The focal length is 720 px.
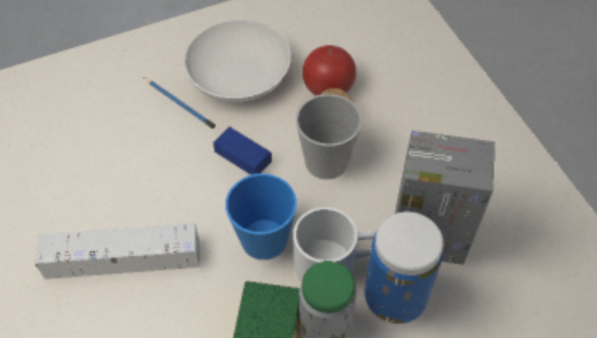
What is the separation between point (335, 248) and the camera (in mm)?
901

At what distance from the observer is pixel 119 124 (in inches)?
40.24

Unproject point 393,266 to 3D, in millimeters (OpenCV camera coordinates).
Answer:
(98, 100, 740)

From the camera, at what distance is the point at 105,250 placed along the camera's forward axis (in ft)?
2.812

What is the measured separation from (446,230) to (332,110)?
0.741ft

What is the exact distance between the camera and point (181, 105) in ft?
3.394

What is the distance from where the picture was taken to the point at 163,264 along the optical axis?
877mm

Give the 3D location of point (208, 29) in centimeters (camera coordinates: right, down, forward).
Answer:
(-13.4, -20.7, 107.5)

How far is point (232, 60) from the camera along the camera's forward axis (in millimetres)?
1087

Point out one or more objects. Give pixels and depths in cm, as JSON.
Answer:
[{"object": "mug", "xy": [327, 240], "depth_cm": 90.7}, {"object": "box", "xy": [118, 251], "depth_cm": 85.6}, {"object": "sponge", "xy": [264, 332], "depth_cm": 80.1}, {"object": "block", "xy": [242, 152], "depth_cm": 96.2}]

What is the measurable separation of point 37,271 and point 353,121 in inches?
17.33

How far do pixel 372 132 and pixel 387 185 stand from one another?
0.091 metres

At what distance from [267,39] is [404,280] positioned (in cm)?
48.2

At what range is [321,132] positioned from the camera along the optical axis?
38.43 inches

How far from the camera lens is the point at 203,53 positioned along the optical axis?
42.41 inches
